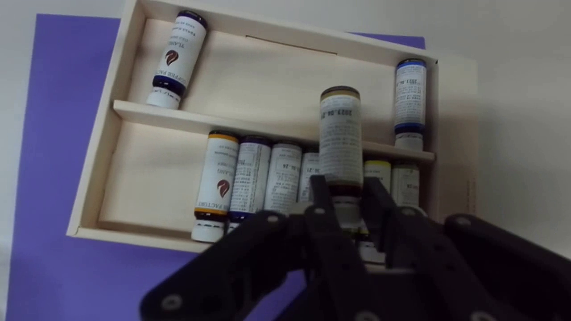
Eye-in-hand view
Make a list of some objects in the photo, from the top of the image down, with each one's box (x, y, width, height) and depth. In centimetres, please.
wooden box: [67, 0, 410, 252]; 23.8 cm
purple paper sheet: [6, 15, 298, 306]; 22.1 cm
purple paper sheet: [352, 33, 74, 16]; 30.9 cm

